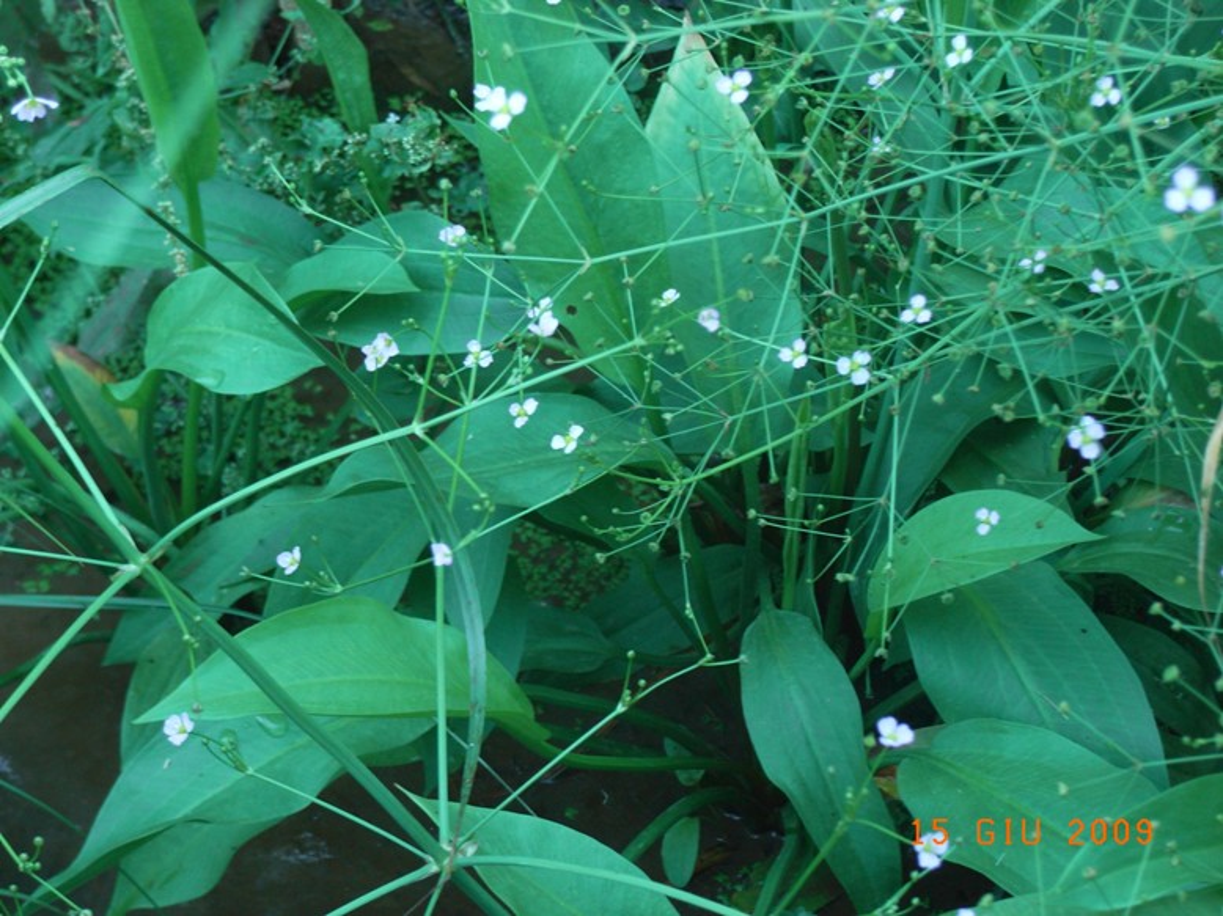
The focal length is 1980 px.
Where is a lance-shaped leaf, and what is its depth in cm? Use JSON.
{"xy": [345, 670], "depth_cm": 79.9}
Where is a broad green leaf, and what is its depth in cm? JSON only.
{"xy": [722, 255], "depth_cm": 90.3}
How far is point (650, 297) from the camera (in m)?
0.915
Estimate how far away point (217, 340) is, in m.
0.916
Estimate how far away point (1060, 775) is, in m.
0.793
